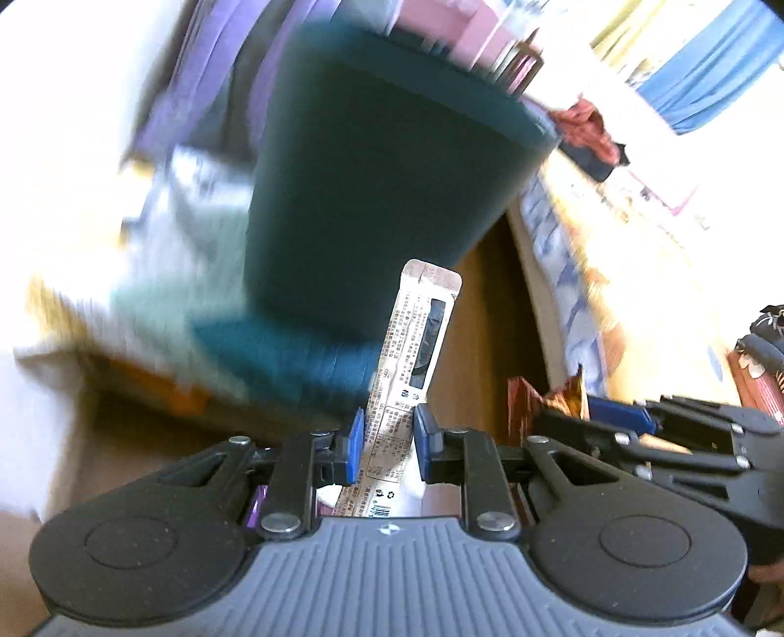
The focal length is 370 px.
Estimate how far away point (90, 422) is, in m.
0.505
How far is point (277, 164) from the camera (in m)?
0.223
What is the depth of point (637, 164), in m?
1.658
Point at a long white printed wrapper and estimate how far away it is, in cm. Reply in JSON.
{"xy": [428, 290], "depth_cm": 14.1}
